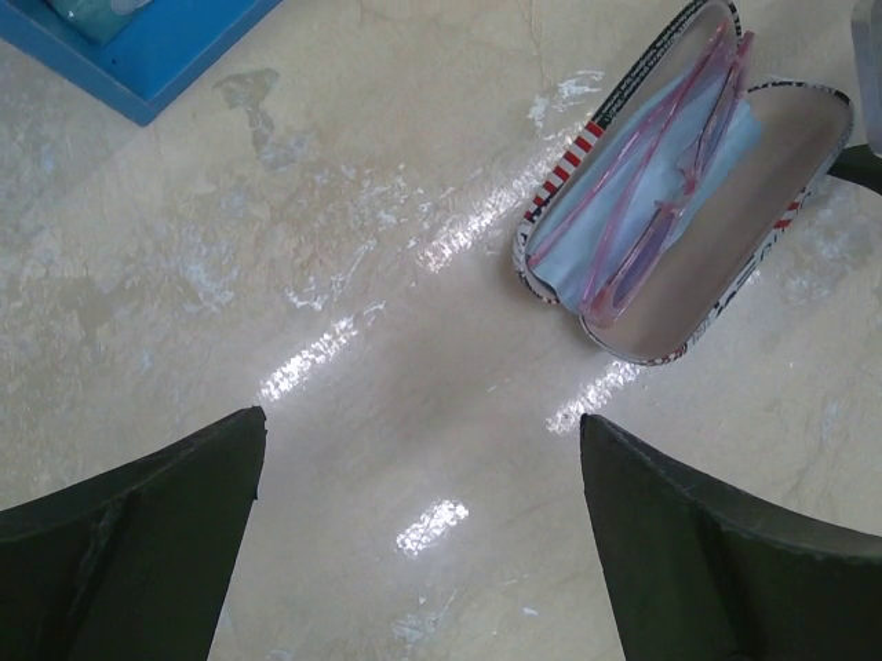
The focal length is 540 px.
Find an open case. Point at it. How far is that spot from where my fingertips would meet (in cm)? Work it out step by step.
Where the fingertips would meet: pixel (420, 423), depth: about 14.8 cm
Open case: pixel (788, 131), depth: about 26.5 cm
Ahead = object depth - fingertip depth = 26.5 - 14.8 = 11.7 cm
Right of the fingertips: about 17.7 cm
Down from the fingertips: about -12.6 cm
Straight-line distance = sqrt(ahead^2 + right^2 + down^2) = sqrt(11.7^2 + 17.7^2 + (-12.6)^2) = 24.7 cm
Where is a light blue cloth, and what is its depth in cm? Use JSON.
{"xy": [609, 154], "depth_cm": 24.9}
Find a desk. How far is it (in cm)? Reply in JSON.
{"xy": [207, 289], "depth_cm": 28.3}
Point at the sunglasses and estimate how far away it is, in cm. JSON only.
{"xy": [659, 186], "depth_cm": 26.4}
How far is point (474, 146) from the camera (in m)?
0.283
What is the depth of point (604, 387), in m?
0.288
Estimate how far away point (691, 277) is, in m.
0.259
